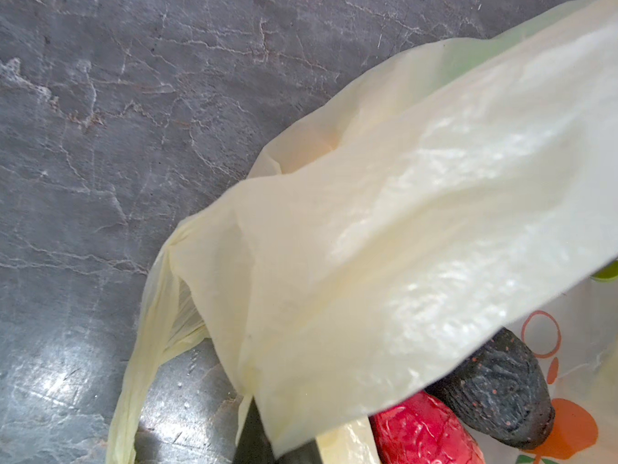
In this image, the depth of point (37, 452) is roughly 4.5 inches.
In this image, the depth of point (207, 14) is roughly 5.7 inches.
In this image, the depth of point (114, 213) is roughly 5.0 inches.
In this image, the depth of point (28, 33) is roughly 4.4 inches.
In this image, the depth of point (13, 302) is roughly 4.3 inches.
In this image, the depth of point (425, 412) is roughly 6.0 inches.
